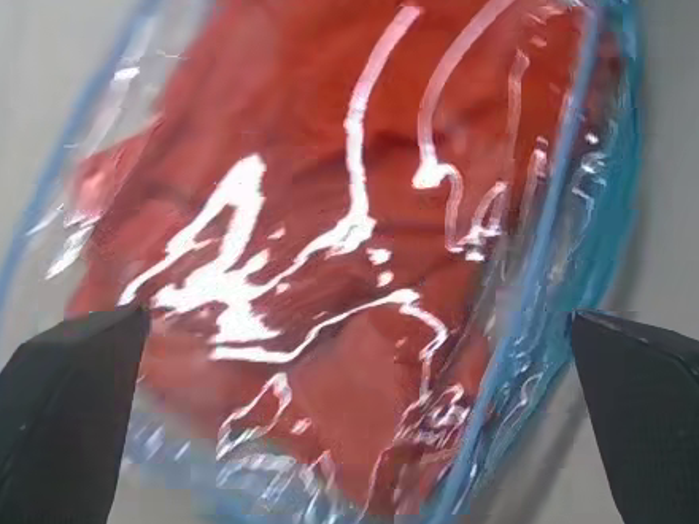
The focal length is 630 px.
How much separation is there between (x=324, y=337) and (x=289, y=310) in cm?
1.5

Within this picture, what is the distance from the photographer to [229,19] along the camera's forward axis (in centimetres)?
25.8

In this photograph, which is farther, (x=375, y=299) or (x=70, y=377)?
(x=375, y=299)

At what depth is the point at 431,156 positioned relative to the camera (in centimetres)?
20.6

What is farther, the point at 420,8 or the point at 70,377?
the point at 420,8

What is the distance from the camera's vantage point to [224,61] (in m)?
0.251

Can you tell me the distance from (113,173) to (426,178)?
13.0 cm

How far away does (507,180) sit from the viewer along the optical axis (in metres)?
0.194

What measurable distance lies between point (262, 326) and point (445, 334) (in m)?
0.061

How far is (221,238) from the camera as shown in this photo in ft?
0.737

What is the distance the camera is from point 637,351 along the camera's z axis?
0.272 feet

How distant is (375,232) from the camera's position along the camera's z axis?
0.203 meters

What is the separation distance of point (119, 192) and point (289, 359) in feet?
0.335

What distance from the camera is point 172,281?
0.225 m

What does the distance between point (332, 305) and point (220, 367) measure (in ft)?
0.145

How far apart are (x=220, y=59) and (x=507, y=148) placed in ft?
0.406

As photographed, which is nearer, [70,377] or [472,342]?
[70,377]

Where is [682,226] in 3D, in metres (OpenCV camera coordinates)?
(0.092, -0.010, 0.178)

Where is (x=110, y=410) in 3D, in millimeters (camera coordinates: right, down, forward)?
(-32, 20, 80)

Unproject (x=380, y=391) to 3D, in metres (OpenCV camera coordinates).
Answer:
(0.009, 0.039, 0.186)

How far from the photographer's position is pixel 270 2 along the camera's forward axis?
25.3cm
